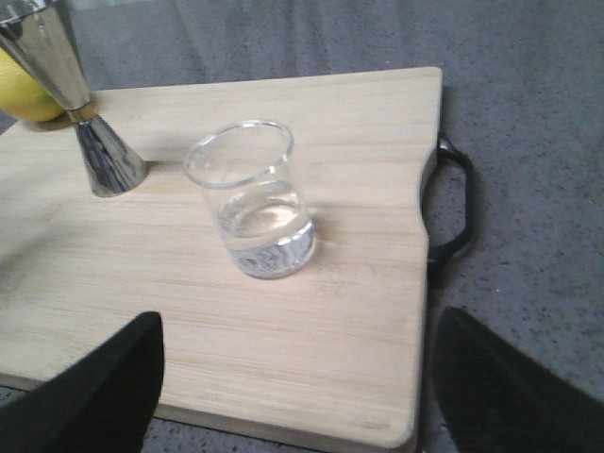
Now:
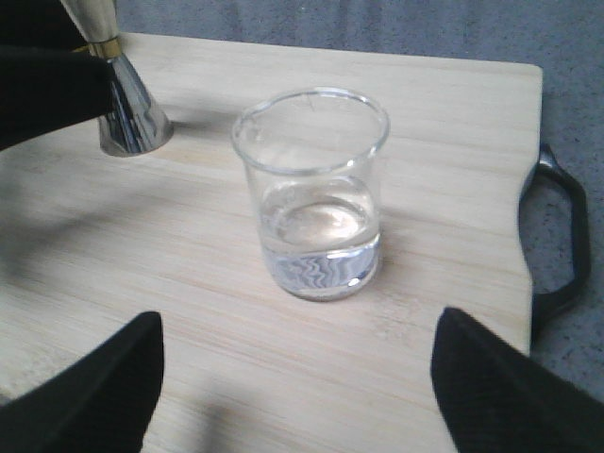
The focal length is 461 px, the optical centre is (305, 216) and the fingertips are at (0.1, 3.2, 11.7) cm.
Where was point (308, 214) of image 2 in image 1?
[258, 215]
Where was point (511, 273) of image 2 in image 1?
[413, 234]
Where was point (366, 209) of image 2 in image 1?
[297, 203]
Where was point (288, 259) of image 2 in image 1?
[247, 252]
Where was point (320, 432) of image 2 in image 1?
[280, 363]
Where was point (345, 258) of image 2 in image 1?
[289, 243]
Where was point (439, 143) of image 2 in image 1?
[360, 145]
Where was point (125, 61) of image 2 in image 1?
[99, 120]
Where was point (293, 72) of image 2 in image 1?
[242, 103]
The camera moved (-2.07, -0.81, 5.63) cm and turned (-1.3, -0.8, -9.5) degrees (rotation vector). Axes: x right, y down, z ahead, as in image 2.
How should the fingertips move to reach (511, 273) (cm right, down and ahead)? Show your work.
In image 1: (413, 234)
Lens distortion: small
With the camera's turn undone = (413, 234) rotated by (1.3, 0.8, 9.5) degrees = (416, 242)
Disparity in x = 416 - 511 = -95 px
Pixels from centre = 416 - 305 = 111 px
Depth = (focal length * move right - pixels from centre * move ahead) / disparity = (461 * (-2.07) - 111 * 5.63) / (-95) = (-954.27 - 624.93) / (-95) = -1579.2 / (-95) = 16.6 cm
Right of the camera = (x - centre x) * depth / focal length = (511 - 305) * 16.6 / 461 = 7.4 cm
Down from the camera = (y - centre y) * depth / focal length = (273 - 216) * 16.6 / 461 = 2.1 cm
From the fingertips = (right, down, depth) - fingertips = (7.4, 2.1, 16.6) - (0.1, 3.2, 11.7) = (7.3, -1.1, 4.9) cm
Between the fingers? no
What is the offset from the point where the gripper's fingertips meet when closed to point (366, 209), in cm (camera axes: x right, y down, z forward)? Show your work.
In image 1: (297, 203)
Lens distortion: small
With the camera's turn undone = (297, 203) rotated by (1.3, 0.8, 9.5) degrees = (307, 192)
Disparity in x = 307 - 366 = -59 px
Pixels from centre = 307 - 305 = 2 px
Depth = (focal length * move right - pixels from centre * move ahead) / disparity = (461 * (-2.07) - 2 * 5.63) / (-59) = (-954.27 - 11.26) / (-59) = -965.53 / (-59) = 16.4 cm
Right of the camera = (x - centre x) * depth / focal length = (366 - 305) * 16.4 / 461 = 2.2 cm
Down from the camera = (y - centre y) * depth / focal length = (209 - 216) * 16.4 / 461 = -0.2 cm
From the fingertips = (right, down, depth) - fingertips = (2.2, -0.2, 16.4) - (0.1, 3.2, 11.7) = (2.1, -3.4, 4.7) cm
Between the fingers? no
